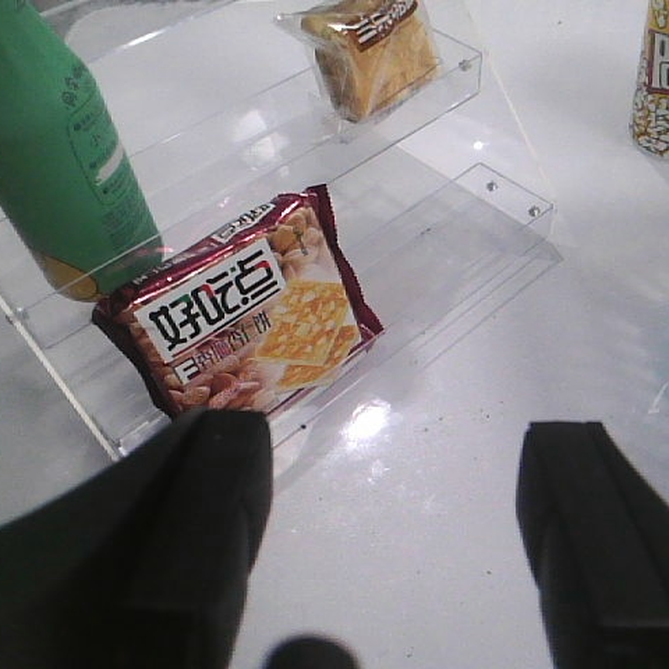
Question: If a sideways scanning beam hits the green bottle at (35, 128) after the red snack pack at (252, 319), is it travelling toward the right or left?
Answer: Left

Question: Suppose the green bottle at (35, 128) is dragged straight away from the red snack pack at (252, 319). Which way does it move in the camera's view, left or right?
Answer: Left

Question: Calling sorted(objects, key=lambda o: o.y) on pixel coordinates with y pointing down, which is last, the red snack pack at (252, 319) or the green bottle at (35, 128)?
Answer: The red snack pack

